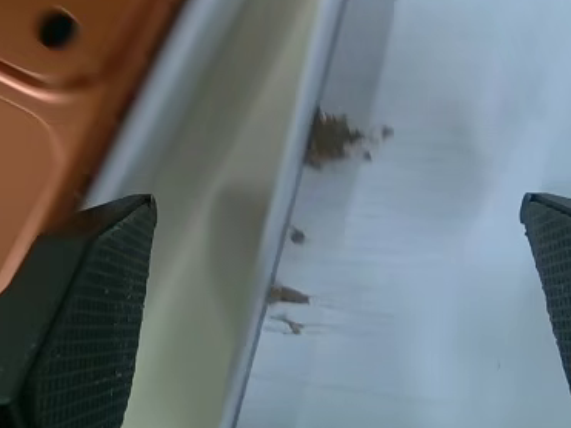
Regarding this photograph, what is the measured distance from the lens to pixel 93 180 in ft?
0.352

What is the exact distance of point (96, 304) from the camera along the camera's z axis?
7.4 cm

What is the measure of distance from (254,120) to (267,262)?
29 millimetres

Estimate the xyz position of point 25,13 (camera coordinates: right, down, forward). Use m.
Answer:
(-0.044, -0.034, 0.099)

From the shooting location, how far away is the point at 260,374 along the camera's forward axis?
0.422 ft

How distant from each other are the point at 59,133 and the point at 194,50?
0.029 m

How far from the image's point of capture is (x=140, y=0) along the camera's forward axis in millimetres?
100

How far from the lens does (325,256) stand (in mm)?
128

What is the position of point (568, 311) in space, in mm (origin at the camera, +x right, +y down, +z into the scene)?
(41, 14, 89)

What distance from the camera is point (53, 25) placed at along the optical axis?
100 mm

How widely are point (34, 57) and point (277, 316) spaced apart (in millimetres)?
68

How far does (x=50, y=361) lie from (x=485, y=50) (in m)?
0.105

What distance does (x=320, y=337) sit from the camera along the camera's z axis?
0.129 metres

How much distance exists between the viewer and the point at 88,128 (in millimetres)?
102

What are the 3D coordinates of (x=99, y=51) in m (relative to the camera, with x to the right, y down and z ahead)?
(-0.031, -0.027, 0.099)

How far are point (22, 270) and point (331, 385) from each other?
0.077 meters

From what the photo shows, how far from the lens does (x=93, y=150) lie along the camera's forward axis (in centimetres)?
10.4

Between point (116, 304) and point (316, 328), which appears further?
point (316, 328)

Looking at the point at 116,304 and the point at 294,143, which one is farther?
the point at 294,143

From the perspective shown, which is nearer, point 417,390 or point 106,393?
point 106,393
